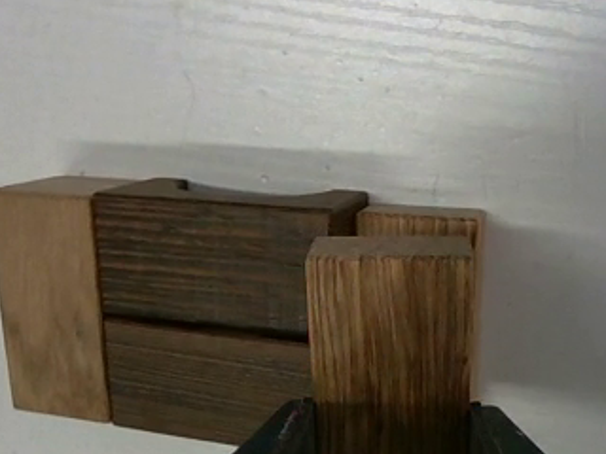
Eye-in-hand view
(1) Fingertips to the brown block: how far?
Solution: 15 mm
